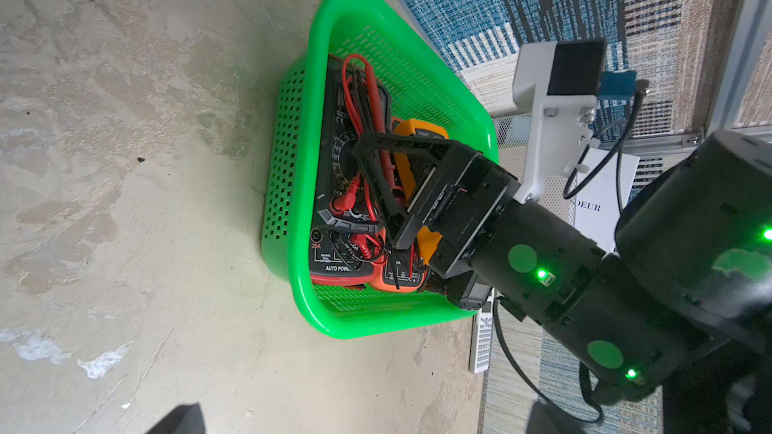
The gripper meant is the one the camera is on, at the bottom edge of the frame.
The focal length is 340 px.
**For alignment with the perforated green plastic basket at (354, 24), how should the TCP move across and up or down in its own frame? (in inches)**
0.4 inches to the left / 3.9 inches up

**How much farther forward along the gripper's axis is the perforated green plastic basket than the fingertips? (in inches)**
10.6 inches

